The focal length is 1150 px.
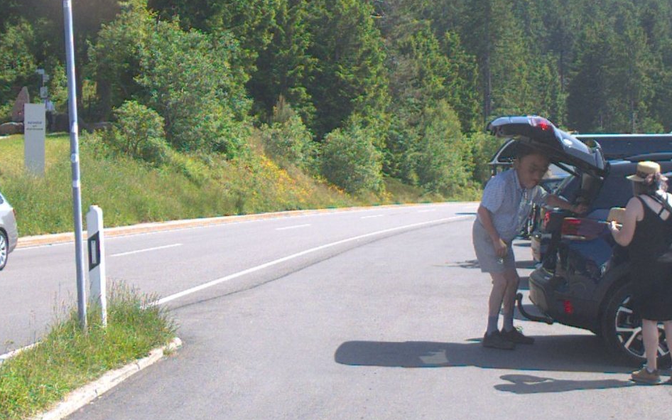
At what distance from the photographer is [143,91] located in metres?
52.0

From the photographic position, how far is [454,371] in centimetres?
889

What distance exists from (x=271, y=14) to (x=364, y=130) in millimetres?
10717

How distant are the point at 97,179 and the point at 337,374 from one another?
106ft

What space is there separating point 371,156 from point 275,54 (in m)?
10.1

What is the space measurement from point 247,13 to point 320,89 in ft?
33.4

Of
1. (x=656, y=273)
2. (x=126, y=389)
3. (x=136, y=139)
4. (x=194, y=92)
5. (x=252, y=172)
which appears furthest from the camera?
(x=252, y=172)

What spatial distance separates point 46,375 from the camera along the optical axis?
24.0ft

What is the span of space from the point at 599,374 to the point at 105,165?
117 feet

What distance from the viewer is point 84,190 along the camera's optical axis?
35.8 metres

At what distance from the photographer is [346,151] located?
71.7 meters

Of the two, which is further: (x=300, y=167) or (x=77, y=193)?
(x=300, y=167)

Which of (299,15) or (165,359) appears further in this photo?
(299,15)

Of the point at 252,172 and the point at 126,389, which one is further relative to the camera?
the point at 252,172

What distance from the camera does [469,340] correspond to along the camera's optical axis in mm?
10633

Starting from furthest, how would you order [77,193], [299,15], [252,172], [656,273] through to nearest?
[299,15] > [252,172] > [77,193] > [656,273]

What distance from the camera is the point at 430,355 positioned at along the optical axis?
971cm

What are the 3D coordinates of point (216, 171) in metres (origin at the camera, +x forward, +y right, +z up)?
(53.53, -5.63, 1.72)

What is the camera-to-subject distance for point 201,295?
14.1 metres

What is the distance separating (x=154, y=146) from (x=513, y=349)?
123 feet

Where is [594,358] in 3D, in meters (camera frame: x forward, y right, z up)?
(9.52, 2.10, -1.15)

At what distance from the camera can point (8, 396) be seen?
6657 millimetres

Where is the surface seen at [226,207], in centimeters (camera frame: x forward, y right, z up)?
(4840, -465, 13)
